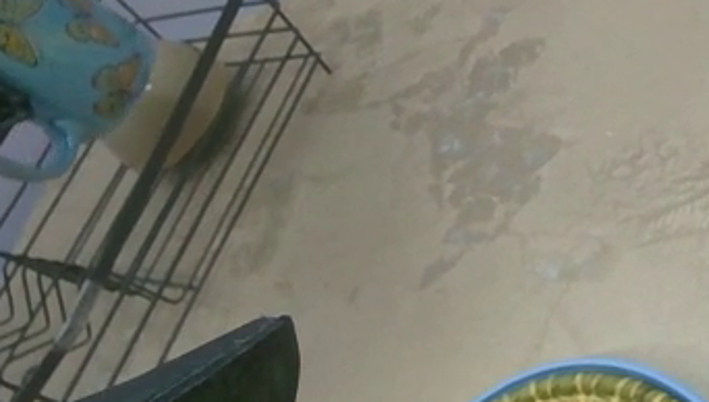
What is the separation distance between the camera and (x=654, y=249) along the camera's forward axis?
0.427 m

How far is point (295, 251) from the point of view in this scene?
2.079ft

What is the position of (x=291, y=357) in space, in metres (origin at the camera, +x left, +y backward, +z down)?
(0.009, -0.152, 0.024)

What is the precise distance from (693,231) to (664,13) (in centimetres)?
14.9

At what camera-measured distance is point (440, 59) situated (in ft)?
2.059

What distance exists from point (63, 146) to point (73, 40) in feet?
0.216

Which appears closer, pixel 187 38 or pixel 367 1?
pixel 367 1

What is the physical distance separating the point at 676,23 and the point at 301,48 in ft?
1.191

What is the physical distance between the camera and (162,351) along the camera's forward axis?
68.2 cm

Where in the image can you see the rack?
(65, 260)

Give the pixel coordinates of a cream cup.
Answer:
(197,123)

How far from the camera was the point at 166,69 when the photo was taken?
720 millimetres

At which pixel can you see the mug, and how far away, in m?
[36, 54], 0.560 m

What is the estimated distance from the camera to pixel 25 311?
86.6 centimetres

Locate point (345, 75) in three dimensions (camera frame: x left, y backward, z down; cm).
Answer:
(0.5, -70.1, -9.6)

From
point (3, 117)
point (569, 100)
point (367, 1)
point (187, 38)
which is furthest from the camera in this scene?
point (187, 38)

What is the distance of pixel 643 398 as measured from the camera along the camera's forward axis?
364mm

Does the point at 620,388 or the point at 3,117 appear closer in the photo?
the point at 620,388

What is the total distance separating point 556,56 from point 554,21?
0.032 metres

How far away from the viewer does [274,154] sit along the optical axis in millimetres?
713
